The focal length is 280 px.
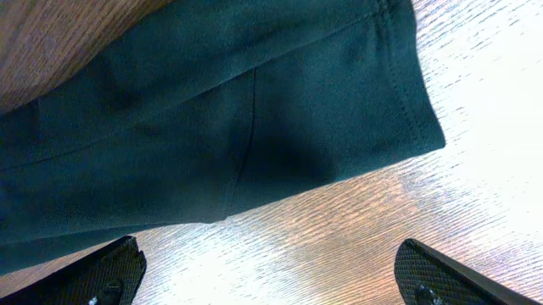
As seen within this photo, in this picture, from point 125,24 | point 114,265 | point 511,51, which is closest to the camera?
point 114,265

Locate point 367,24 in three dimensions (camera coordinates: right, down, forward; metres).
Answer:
(0.039, -0.051, 0.109)

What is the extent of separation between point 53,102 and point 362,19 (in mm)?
163

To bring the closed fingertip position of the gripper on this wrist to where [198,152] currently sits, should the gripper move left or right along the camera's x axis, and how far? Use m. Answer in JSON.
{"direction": "left", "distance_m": 0.037}

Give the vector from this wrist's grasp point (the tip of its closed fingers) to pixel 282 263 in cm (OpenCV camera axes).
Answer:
(0.9, 3.5, 7.8)

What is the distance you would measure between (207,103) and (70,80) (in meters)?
0.076

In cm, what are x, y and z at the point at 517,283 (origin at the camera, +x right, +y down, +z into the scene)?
(13.6, 7.2, 14.9)

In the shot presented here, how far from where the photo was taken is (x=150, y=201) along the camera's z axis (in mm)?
163

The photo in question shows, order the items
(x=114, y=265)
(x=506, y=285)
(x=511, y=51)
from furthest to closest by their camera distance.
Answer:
(x=506, y=285) > (x=511, y=51) > (x=114, y=265)

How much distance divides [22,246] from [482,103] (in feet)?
0.972

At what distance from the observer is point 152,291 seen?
20.9cm

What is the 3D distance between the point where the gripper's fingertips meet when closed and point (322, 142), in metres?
0.060

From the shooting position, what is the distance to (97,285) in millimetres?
72

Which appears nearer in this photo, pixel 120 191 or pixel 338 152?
pixel 338 152

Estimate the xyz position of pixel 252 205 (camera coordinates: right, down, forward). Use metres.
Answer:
(-0.009, 0.030, 0.155)

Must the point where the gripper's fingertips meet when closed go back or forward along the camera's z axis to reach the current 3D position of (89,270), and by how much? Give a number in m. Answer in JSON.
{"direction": "back", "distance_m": 0.026}

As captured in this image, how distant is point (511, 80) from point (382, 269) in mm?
116

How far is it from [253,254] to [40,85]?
15.5cm

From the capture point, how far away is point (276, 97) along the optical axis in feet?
0.419

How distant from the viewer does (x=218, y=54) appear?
12.2 centimetres

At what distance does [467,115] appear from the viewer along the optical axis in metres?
0.118

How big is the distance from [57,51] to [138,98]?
4.9 centimetres

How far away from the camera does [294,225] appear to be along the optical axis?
0.159 m

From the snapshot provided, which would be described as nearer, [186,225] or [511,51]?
[511,51]

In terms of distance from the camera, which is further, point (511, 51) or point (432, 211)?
point (432, 211)

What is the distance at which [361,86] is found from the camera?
4.69 inches

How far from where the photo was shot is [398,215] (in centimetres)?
14.5
